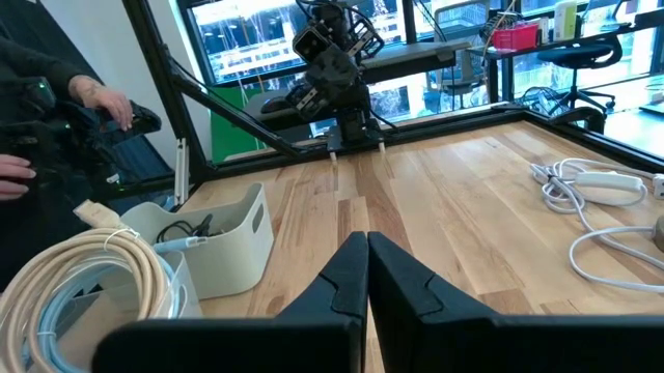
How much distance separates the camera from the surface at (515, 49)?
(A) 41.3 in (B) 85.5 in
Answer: B
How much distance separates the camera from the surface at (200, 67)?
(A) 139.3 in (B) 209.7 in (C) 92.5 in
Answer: A
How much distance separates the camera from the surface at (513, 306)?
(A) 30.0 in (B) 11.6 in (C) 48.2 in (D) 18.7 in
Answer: B
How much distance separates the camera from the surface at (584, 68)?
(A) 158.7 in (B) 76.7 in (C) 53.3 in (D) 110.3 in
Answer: D
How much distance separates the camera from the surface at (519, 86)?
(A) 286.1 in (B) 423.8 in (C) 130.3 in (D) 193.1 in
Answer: C
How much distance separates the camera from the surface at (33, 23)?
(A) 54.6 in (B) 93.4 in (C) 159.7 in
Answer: B
